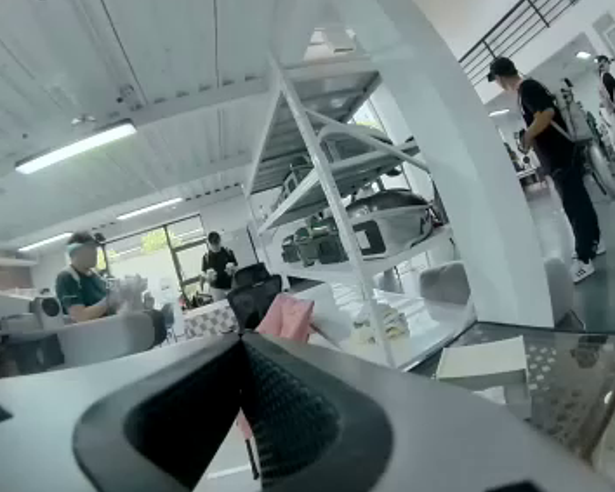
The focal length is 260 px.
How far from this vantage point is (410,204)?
106.7cm

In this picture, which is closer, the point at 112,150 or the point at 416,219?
the point at 416,219

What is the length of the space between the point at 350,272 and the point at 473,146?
25.38 inches

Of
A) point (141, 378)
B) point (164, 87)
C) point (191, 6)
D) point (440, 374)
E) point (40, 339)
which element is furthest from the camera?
point (164, 87)

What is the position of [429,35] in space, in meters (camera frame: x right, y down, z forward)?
(0.539, -0.797, 0.838)

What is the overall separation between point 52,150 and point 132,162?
119.3 centimetres

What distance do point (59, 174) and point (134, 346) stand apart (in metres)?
3.231

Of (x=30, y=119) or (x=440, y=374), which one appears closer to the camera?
(x=440, y=374)

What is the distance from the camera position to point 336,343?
1426mm

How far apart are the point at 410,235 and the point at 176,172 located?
3.127 meters

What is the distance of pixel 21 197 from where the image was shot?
6.346 ft

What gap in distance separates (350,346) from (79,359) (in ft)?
4.417

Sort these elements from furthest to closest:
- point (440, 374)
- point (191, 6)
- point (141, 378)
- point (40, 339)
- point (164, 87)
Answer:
point (164, 87) > point (191, 6) > point (440, 374) > point (40, 339) > point (141, 378)

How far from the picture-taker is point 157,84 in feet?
5.091

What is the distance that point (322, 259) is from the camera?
1532 millimetres

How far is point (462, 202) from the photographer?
3.055 ft

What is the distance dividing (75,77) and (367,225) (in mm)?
2010

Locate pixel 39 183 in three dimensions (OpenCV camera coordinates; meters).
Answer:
(-2.930, -0.573, 1.906)

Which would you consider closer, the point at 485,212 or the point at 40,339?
the point at 40,339

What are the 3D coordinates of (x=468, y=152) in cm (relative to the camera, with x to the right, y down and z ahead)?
(56.0, -29.3, 82.8)

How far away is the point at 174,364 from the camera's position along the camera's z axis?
8.5cm

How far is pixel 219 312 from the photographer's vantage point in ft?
8.134

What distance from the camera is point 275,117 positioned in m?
1.114
